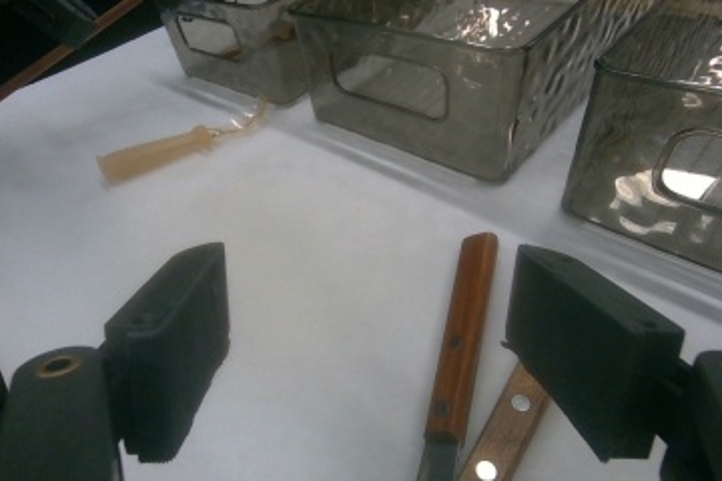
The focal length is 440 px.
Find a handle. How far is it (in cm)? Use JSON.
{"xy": [474, 273], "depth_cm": 18.8}
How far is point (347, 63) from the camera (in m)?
0.261
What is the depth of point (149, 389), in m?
0.065
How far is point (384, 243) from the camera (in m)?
0.227
